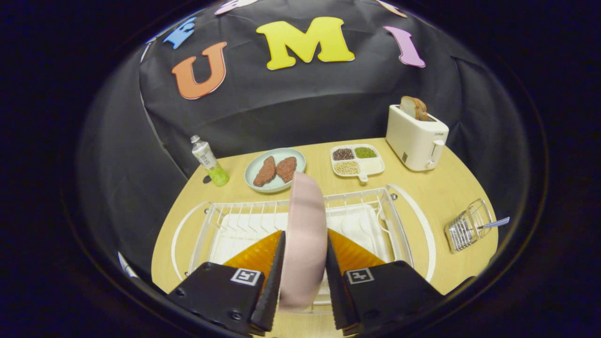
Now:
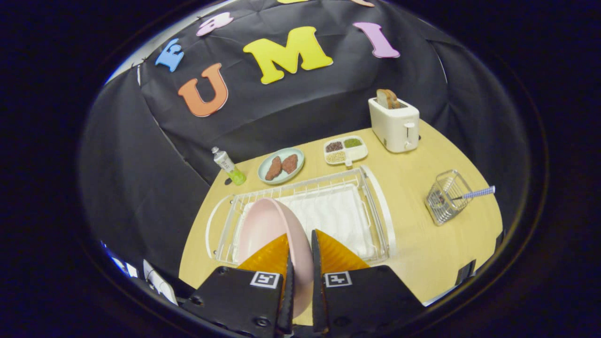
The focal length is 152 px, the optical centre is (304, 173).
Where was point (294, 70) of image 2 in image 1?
[308, 59]
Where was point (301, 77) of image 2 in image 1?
[315, 68]
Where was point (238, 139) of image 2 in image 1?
[226, 130]
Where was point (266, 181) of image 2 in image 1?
[255, 187]
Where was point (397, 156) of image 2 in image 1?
[415, 175]
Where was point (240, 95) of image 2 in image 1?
[239, 79]
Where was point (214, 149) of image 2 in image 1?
[194, 138]
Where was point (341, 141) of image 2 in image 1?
[351, 149]
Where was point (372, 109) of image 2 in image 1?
[393, 117]
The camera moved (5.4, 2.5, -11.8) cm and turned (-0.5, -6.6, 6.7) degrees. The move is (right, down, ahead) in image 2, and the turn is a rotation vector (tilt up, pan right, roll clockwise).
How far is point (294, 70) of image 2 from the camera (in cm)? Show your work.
In image 1: (308, 59)
Lens distortion: too large to triangulate
Depth ≈ 50.4 cm
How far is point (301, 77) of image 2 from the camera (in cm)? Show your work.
In image 1: (315, 68)
Lens distortion: too large to triangulate
Depth ≈ 52.9 cm
